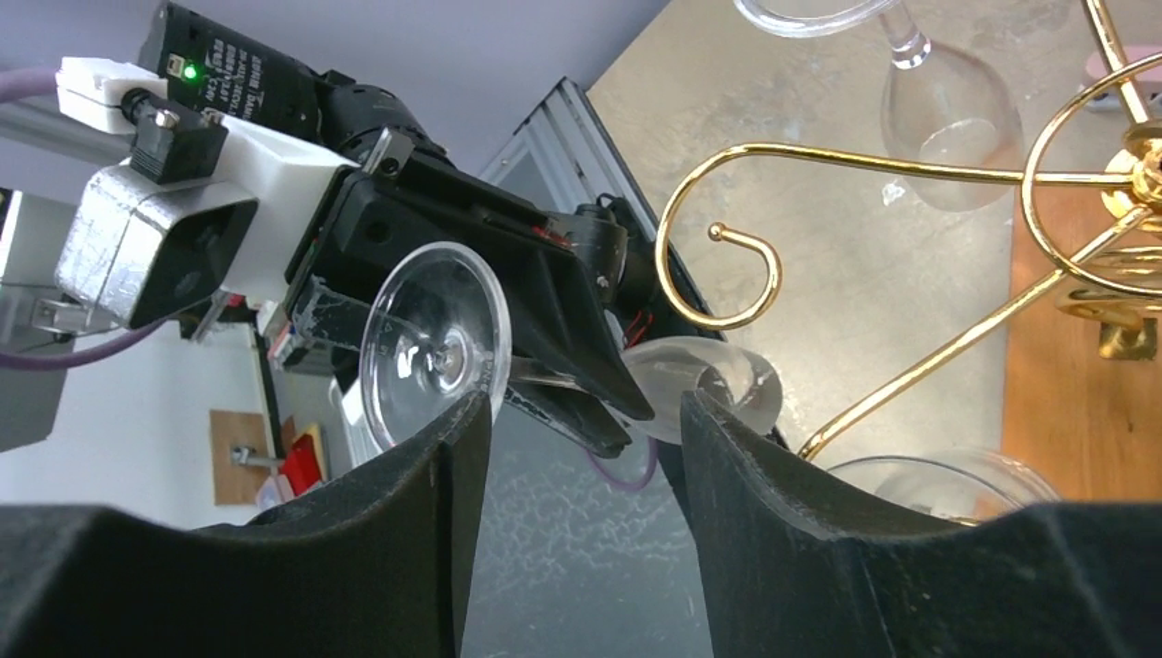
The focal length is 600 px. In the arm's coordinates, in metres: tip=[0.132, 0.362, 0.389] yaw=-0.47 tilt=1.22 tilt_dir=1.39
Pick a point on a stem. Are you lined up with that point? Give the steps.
Stem: at (909, 41)
Spot straight below the gripper: (912, 447)
Offset right in the picture ≈ 0.069 m
Offset up in the picture ≈ 0.136 m
Picture right, in the arm's axes = (cos(yaw), sin(yaw)) = (cos(-0.47), sin(-0.47)) = (0.892, -0.453)
Picture up, in the arm's axes = (-sin(yaw), cos(yaw)) = (0.453, 0.892)
Move = offset right × picture right + offset up × picture up = 0.069 × (0.892, -0.453) + 0.136 × (0.453, 0.892) = (0.123, 0.090) m
Target = tip + move = (0.132, 0.362) + (0.123, 0.090) = (0.255, 0.452) m
Distance to move = √(0.123² + 0.090²) = 0.152 m
Lined up (within 0.02 m)? 0.152 ≥ 0.02, so no
